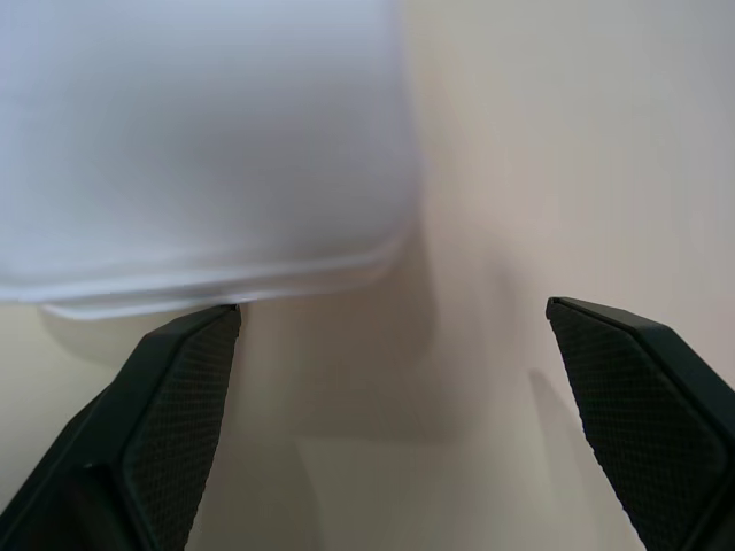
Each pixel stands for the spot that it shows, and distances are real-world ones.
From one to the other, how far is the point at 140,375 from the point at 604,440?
78 millimetres

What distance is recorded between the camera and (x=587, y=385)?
3.40 inches

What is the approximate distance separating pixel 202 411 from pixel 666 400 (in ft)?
0.239

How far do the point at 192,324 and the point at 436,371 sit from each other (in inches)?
2.31

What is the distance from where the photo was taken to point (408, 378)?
0.107m

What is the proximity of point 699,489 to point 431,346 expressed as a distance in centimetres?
6.0

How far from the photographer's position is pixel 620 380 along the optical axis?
75 mm

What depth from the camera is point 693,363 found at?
0.219ft

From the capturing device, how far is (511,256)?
126mm

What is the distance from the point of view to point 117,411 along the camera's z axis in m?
0.059

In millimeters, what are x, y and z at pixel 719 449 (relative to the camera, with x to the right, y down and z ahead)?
(45, 22, 57)

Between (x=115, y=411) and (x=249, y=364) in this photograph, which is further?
(x=249, y=364)

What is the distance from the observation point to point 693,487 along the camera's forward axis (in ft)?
0.198

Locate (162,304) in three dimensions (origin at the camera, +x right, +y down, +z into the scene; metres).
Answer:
(-0.040, 0.006, 0.091)

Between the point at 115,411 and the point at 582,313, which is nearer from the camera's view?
the point at 115,411

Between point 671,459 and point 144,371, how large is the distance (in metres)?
0.077

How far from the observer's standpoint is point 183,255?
0.089 m

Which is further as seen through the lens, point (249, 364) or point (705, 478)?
point (249, 364)

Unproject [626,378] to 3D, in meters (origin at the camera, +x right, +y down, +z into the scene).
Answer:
(0.043, 0.017, 0.073)

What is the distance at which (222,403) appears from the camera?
88 mm

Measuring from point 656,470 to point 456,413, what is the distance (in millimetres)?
44
